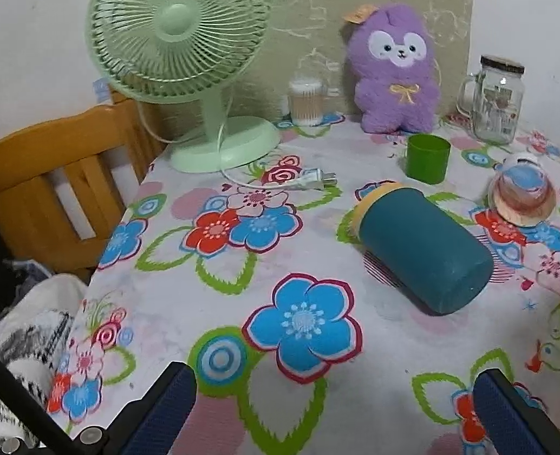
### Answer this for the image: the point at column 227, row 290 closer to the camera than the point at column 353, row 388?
Nope

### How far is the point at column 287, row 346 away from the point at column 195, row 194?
Approximately 24.9 cm

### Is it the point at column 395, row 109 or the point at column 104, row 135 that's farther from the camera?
The point at column 104, row 135

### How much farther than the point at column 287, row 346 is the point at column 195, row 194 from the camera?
Approximately 18.4 cm

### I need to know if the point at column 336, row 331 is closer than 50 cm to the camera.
Yep

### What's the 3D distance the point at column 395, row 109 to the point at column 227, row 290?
Approximately 36.9 cm

